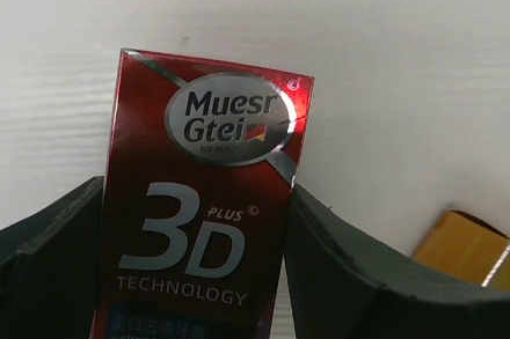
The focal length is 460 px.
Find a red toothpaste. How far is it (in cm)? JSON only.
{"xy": [206, 139], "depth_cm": 11.9}
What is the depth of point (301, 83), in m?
0.12
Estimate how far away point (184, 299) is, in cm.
12.3
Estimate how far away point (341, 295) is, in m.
0.07
